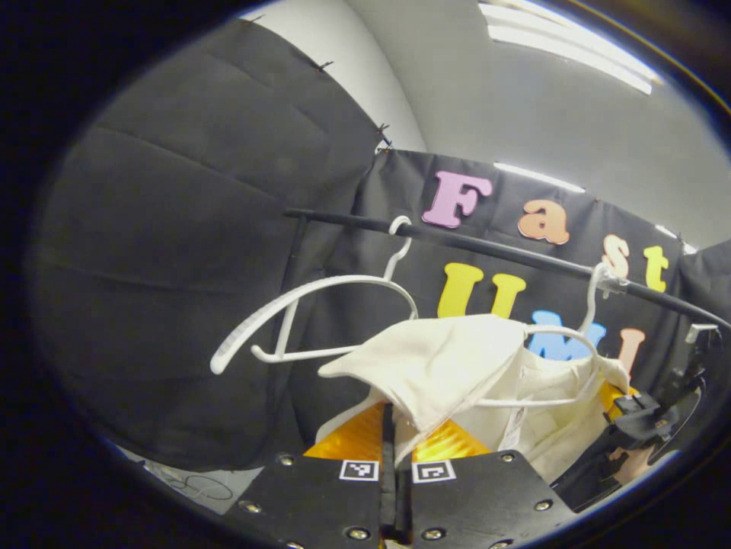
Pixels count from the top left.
Depth reading at the surface at x=329, y=130?
Answer: Around 38.9 inches.
How big is the depth gap between the surface at x=378, y=155 and the surface at x=320, y=293?
Answer: Around 7.1 inches.
For the log: distance between the surface at x=284, y=197 and the surface at x=320, y=293?
Answer: Around 20.3 inches.
Camera-to-surface at x=284, y=197 range?
Answer: Around 35.3 inches.
Looking at this photo, would you say the surface at x=368, y=120 is nearer to the camera than the surface at x=474, y=248? Write 1 for yes and 0 for no.
Answer: 0
